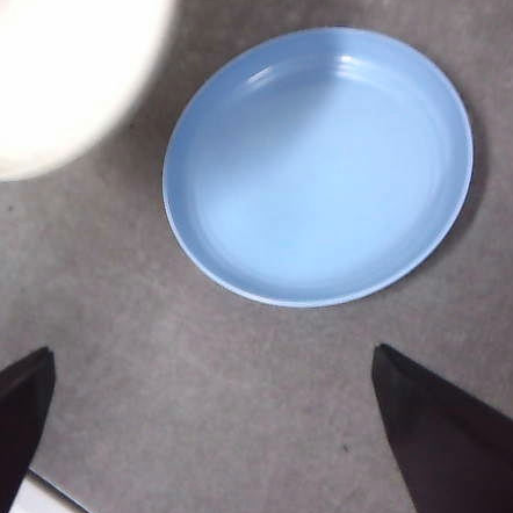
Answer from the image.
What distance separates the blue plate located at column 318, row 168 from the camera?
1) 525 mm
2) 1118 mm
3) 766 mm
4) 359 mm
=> 4) 359 mm
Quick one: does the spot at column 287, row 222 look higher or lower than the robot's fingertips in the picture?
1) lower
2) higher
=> 2) higher
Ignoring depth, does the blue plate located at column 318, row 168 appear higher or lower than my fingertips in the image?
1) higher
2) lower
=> 1) higher
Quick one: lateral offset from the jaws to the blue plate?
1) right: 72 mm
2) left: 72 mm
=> 1) right: 72 mm
